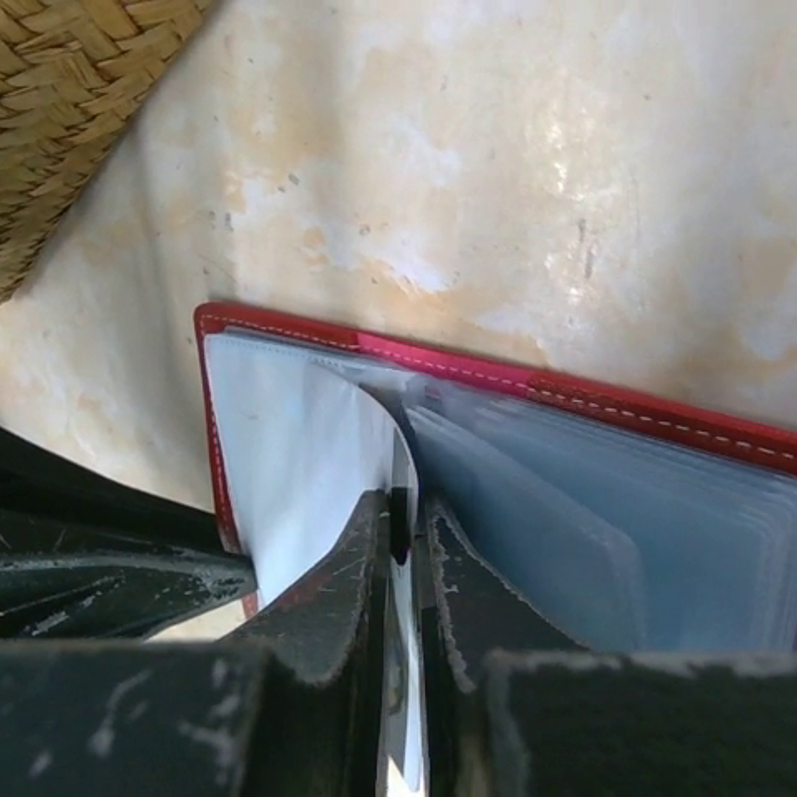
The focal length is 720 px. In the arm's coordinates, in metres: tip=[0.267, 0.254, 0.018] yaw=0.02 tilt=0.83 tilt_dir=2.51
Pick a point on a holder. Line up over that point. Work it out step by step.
Holder: at (721, 457)
Going straight down, the gripper lands at: (435, 487)
Gap right in the picture ≈ 0.058 m
Gap up in the picture ≈ 0.028 m
Picture right, in the arm's axes = (cos(yaw), sin(yaw)) = (cos(0.02), sin(0.02)) = (1.000, 0.020)
Picture up, in the arm's axes = (-sin(yaw), cos(yaw)) = (-0.020, 1.000)
Move = gap right × picture right + gap up × picture up = 0.058 × (1.000, 0.020) + 0.028 × (-0.020, 1.000) = (0.057, 0.029) m
New position = tip + move = (0.267, 0.254) + (0.057, 0.029) = (0.324, 0.283) m
Distance to move = √(0.057² + 0.029²) = 0.064 m
Lined up to begin with (within 0.02 m)? 0.064 ≥ 0.02, so no
